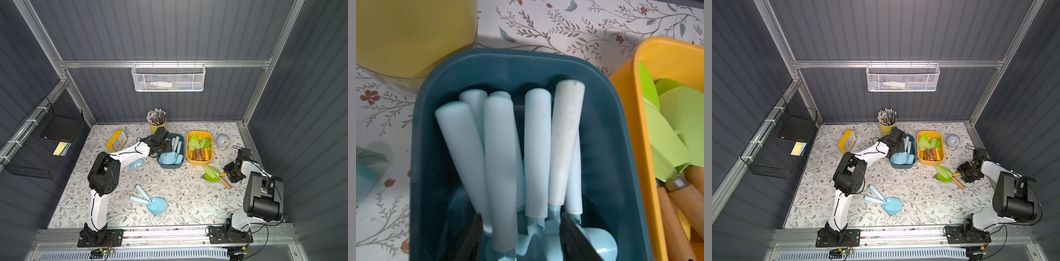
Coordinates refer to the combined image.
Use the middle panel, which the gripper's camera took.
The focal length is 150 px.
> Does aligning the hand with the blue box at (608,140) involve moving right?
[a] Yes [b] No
a
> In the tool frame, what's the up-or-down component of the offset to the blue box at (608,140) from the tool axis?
Up by 0.6 inches.
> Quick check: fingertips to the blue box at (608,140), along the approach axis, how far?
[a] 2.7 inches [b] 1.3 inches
a
